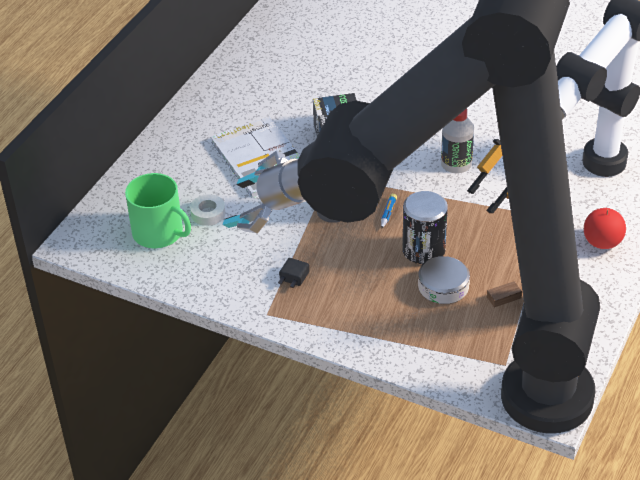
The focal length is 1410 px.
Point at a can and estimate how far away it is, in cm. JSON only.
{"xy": [424, 226], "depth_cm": 233.4}
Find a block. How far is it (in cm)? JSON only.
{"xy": [504, 294], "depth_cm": 232.4}
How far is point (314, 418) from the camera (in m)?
3.203
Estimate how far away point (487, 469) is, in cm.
308.8
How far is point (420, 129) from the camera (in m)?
1.763
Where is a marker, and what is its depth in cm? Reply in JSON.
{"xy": [388, 210], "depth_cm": 248.3}
